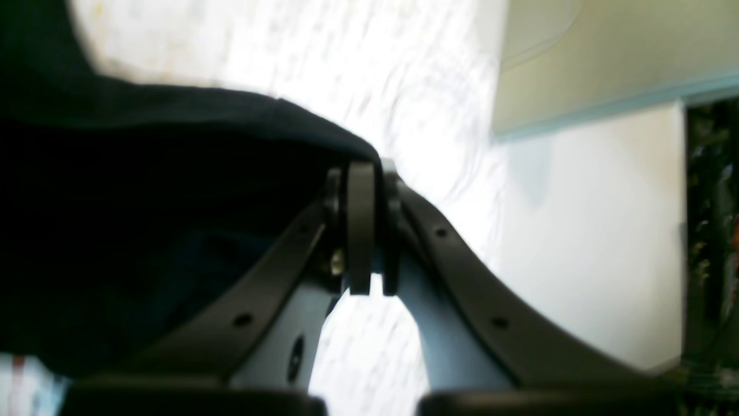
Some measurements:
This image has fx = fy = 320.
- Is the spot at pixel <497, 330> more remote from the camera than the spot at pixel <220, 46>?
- No.
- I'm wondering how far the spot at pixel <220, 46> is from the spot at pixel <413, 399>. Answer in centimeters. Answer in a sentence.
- My estimate is 38 cm.
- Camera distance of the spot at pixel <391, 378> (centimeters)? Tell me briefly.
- Somewhere near 33 cm.
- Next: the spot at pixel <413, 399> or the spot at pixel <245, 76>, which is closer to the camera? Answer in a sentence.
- Pretty sure it's the spot at pixel <245, 76>.
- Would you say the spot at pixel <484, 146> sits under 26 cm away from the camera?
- No.
